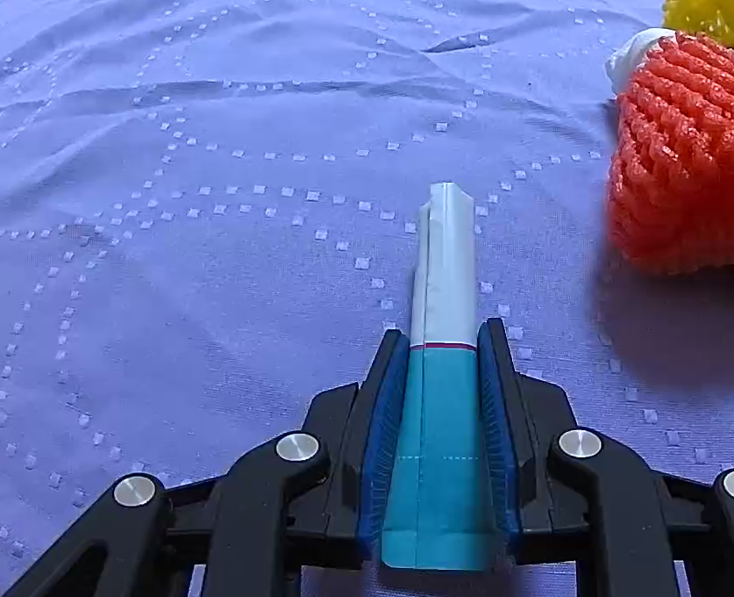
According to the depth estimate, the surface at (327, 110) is 19.5 cm from the camera.
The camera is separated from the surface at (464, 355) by 10.8 cm.
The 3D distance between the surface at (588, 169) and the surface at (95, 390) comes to 17.1 cm.
